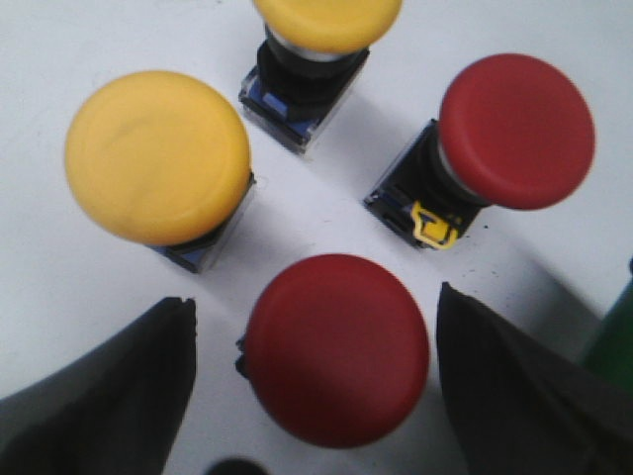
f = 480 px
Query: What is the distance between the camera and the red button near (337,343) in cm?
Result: 9.8 cm
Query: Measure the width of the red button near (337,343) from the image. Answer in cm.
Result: 3.8 cm
